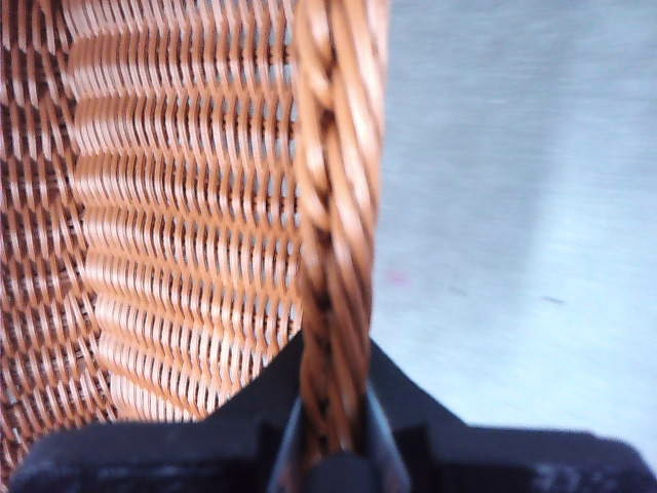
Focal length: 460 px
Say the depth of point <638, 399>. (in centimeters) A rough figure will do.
27 cm
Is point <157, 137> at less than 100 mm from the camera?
No
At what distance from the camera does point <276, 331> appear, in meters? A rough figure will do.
0.18 m
